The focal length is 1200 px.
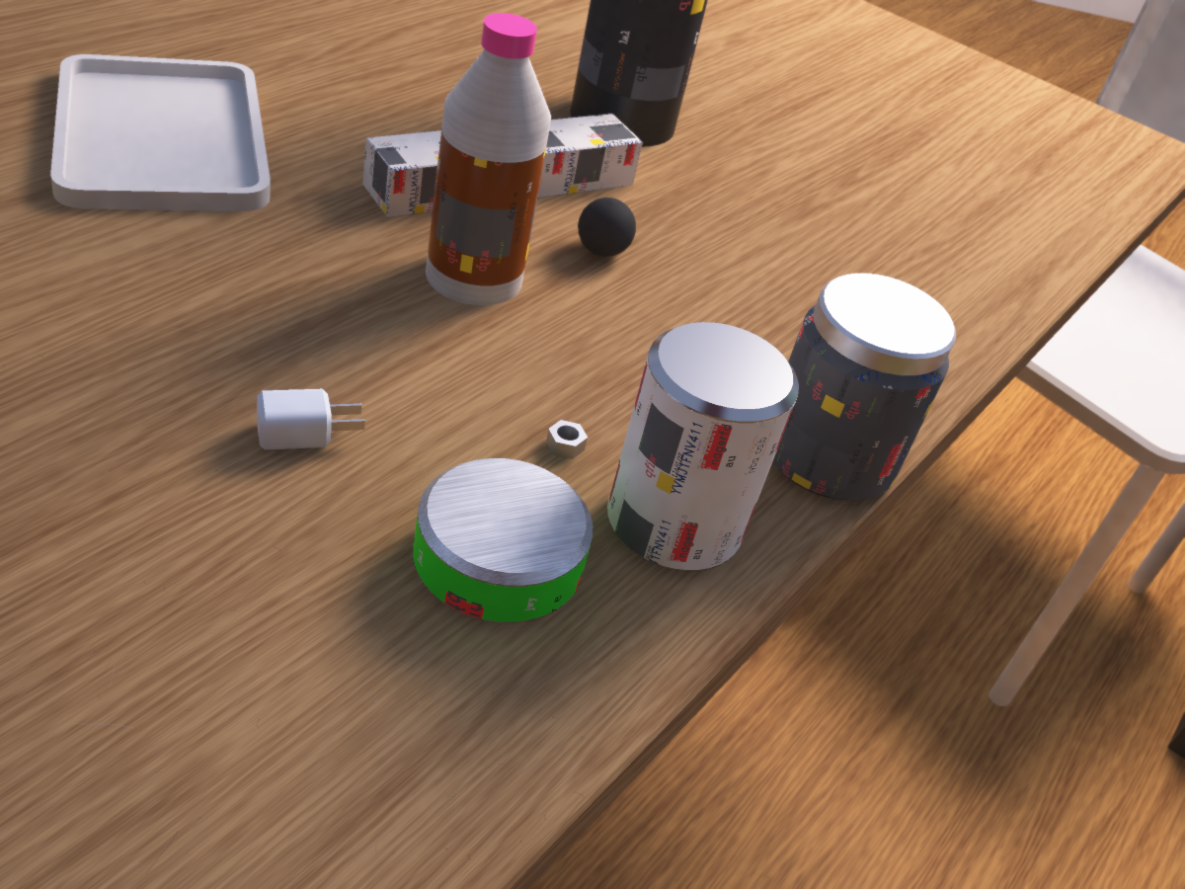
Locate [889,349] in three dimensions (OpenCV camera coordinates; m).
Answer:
(0.152, -0.049, 0.614)

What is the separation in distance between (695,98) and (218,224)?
0.460m

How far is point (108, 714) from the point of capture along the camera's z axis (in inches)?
19.57

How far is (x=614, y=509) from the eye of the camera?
62.1cm

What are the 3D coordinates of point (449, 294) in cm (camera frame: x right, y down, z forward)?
(-9.0, -9.4, 75.8)

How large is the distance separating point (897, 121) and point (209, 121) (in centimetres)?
60.0

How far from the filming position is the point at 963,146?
3.535 ft

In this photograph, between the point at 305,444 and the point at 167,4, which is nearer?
the point at 305,444

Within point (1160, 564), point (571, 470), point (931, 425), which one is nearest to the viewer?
point (571, 470)

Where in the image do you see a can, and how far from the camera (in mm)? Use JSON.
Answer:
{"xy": [699, 444], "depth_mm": 559}

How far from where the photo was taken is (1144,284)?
1586 mm

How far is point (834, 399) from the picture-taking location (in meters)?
0.638

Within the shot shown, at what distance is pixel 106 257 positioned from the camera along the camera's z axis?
0.726 meters

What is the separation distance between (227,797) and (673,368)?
267 millimetres

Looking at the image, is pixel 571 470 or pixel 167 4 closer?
pixel 571 470

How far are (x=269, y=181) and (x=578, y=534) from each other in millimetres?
374

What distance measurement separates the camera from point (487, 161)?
27.30 inches

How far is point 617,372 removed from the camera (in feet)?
2.410
